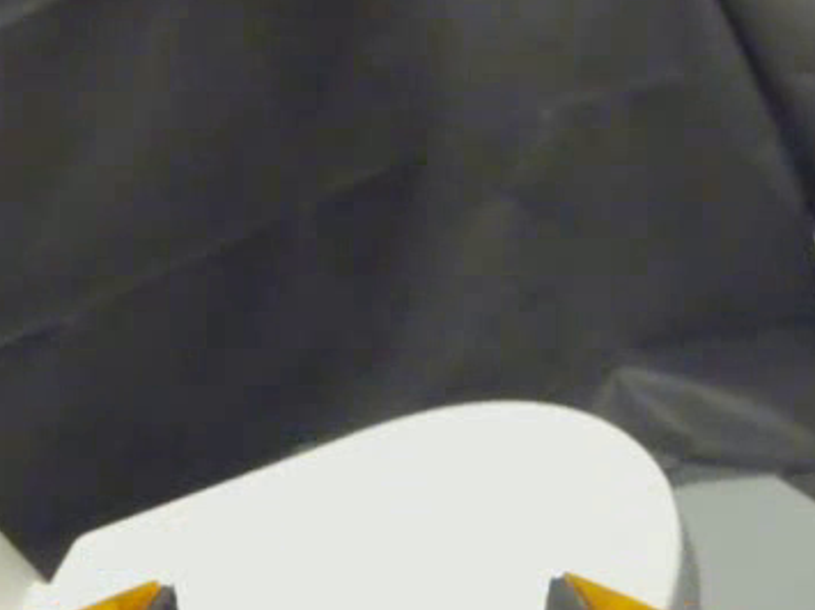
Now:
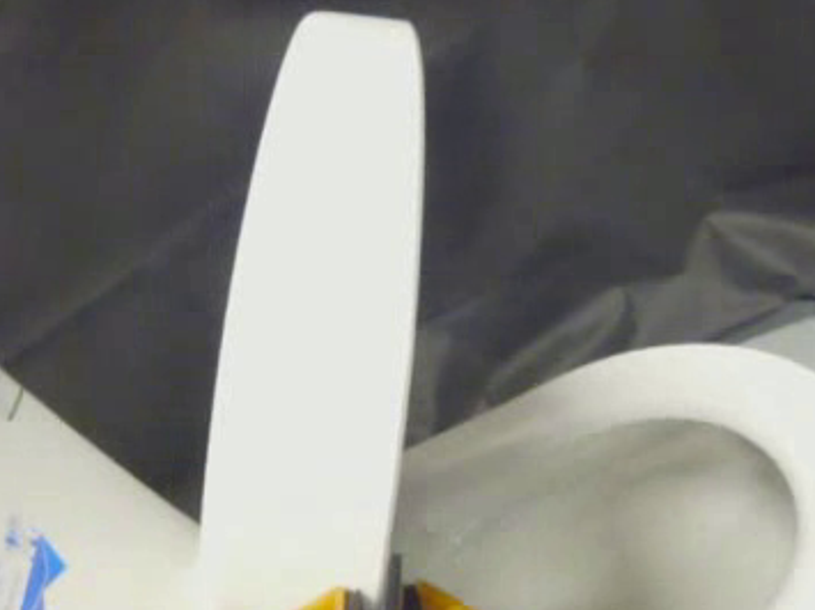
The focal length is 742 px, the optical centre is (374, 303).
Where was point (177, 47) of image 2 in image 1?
[125, 120]
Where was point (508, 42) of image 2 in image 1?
[442, 171]
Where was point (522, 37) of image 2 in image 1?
[452, 163]
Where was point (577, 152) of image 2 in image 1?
[487, 283]
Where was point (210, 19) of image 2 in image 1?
[161, 101]
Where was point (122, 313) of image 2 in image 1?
[20, 365]
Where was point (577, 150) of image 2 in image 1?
[488, 281]
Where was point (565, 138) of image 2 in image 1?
[478, 268]
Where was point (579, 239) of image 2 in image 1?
[477, 370]
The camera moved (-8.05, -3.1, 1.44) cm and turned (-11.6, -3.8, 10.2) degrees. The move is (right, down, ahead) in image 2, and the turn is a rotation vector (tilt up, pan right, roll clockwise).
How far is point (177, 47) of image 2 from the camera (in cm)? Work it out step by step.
Same point in image 1: (125, 120)
Lens distortion: too large to triangulate
Estimated depth ≈ 81.3 cm
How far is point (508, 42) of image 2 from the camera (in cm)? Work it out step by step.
Same point in image 1: (442, 171)
Lens distortion: too large to triangulate
Estimated depth ≈ 88.3 cm
